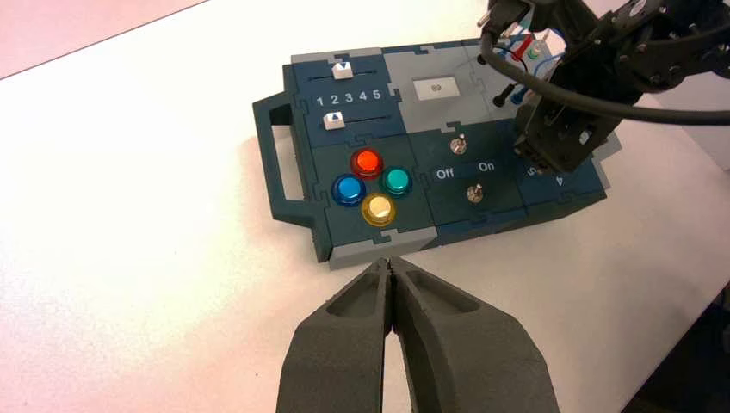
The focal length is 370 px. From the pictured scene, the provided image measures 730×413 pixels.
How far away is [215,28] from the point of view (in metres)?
0.496

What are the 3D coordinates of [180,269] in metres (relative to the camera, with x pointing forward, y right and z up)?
(0.396, -0.195, -0.066)

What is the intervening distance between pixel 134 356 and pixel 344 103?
0.329 meters

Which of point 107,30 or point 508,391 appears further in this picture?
point 107,30

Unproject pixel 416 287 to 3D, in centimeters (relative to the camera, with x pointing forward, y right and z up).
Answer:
(10.6, 1.5, -2.3)

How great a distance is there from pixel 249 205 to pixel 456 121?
0.819 feet

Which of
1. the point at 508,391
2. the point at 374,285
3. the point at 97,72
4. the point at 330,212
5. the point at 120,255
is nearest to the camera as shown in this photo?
the point at 508,391

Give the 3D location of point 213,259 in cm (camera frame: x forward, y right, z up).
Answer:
(40.4, -16.2, -5.6)

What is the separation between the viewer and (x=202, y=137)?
0.445 m

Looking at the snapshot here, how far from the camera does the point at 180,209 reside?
415 mm

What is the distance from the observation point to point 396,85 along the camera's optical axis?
15.95 inches

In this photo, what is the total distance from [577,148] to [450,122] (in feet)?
0.476

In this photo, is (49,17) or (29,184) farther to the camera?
(49,17)

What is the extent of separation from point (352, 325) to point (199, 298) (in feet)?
1.173

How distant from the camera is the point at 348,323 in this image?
83mm

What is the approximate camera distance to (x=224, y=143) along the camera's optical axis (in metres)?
0.448

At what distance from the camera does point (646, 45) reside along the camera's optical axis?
221 mm

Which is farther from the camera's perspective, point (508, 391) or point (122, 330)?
point (122, 330)

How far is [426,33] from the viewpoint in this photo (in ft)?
1.797

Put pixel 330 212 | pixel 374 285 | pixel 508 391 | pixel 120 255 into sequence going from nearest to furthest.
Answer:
pixel 508 391
pixel 374 285
pixel 330 212
pixel 120 255

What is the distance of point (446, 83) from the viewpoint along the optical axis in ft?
1.364

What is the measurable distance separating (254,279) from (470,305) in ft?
1.142

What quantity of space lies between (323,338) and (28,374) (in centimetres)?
42.7
